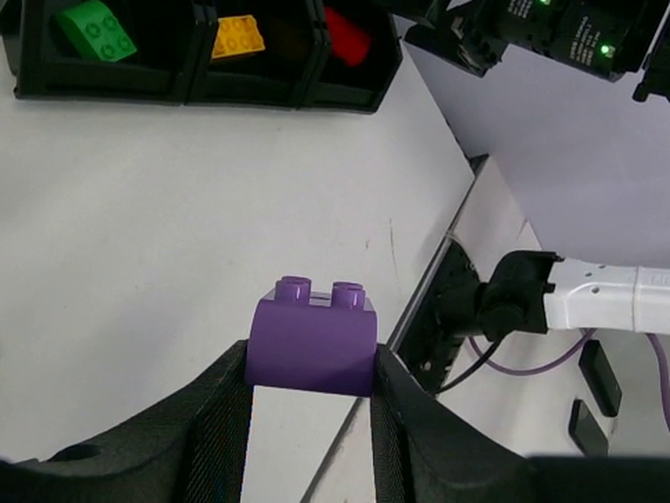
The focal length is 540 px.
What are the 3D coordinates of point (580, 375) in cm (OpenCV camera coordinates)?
(45.2, 22.7, 97.7)

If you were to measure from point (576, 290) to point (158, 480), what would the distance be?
20.62 inches

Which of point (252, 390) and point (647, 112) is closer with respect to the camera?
point (252, 390)

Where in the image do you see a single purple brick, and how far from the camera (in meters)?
(312, 342), 0.127 meters

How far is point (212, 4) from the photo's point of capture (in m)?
0.399

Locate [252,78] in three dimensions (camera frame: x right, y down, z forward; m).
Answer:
(-0.070, -0.146, 0.464)

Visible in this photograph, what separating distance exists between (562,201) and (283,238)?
20.08 inches

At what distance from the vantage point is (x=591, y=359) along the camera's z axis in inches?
38.59

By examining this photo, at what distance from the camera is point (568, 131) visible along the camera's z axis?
0.752 metres

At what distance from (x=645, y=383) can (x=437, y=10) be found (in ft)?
3.189

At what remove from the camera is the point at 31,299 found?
1.140 ft

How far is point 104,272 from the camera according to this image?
0.386 meters

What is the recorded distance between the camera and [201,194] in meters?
0.457

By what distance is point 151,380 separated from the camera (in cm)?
39.5

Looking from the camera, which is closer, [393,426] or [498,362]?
[393,426]

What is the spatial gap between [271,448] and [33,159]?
11.48 inches

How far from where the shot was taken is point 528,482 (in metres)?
0.036

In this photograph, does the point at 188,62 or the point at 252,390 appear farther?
the point at 188,62
